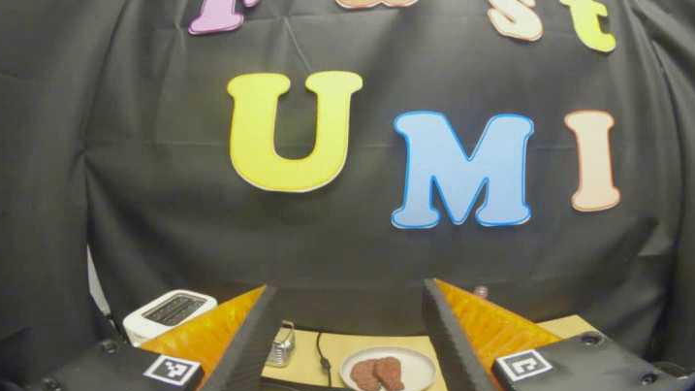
Of the surface at (x=125, y=27) and the surface at (x=184, y=351), the camera is farther from the surface at (x=125, y=27).
The range from the camera to the surface at (x=331, y=60) is 0.72 metres.
Along the camera's viewing axis, the surface at (x=221, y=45) is 0.74 metres out.
The estimated depth of the surface at (x=517, y=75) from the camera is 0.67 metres.
Along the camera's viewing axis, the surface at (x=146, y=1) is 0.75 metres out.
From where the picture was taken, the surface at (x=403, y=22) is about 0.69 metres away.
